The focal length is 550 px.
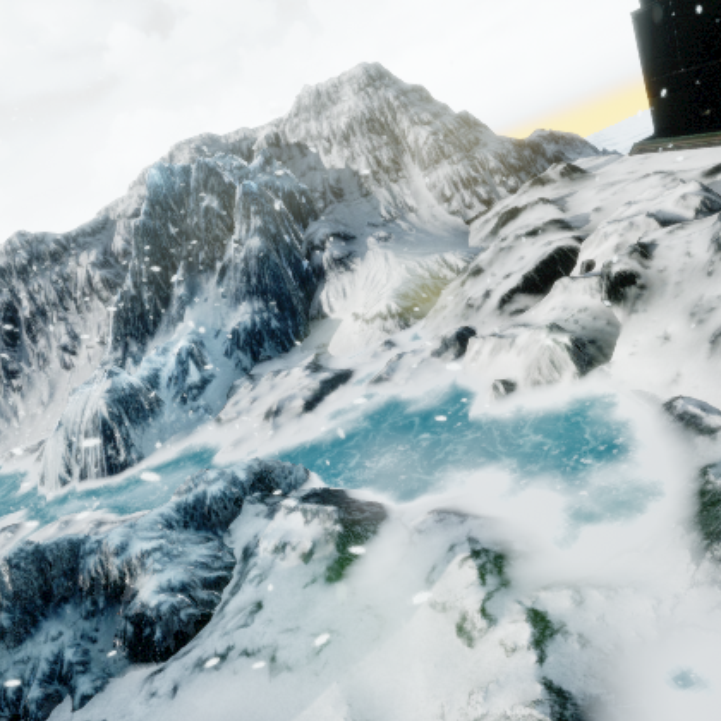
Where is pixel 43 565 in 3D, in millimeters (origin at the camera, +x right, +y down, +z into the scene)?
(-3345, 2201, 6197)

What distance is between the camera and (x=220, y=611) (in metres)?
5.50

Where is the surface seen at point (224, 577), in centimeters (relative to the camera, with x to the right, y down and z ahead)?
(-140, 228, 588)

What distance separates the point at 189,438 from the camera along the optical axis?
1073 cm

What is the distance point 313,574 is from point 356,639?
3.18 feet

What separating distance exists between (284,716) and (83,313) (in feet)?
54.2

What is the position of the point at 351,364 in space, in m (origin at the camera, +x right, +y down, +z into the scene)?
(-0.13, 0.09, 10.70)

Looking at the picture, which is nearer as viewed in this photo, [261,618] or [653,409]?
[261,618]

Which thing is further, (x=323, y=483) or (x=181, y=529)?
(x=323, y=483)

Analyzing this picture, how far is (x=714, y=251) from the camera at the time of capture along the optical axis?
620 cm

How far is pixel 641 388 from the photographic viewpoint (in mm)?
5899

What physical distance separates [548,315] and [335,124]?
11.9 meters

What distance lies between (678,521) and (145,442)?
944cm

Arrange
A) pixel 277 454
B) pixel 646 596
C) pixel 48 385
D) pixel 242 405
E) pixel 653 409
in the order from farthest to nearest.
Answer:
pixel 48 385 → pixel 242 405 → pixel 277 454 → pixel 653 409 → pixel 646 596

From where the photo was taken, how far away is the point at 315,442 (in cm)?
861

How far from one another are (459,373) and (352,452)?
2.04m

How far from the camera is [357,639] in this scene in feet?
14.8

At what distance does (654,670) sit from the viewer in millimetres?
3359

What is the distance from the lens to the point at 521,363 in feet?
23.6

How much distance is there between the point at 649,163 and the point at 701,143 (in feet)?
3.36

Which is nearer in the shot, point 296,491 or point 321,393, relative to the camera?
point 296,491

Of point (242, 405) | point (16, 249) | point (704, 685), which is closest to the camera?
point (704, 685)

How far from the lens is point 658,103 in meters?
12.4
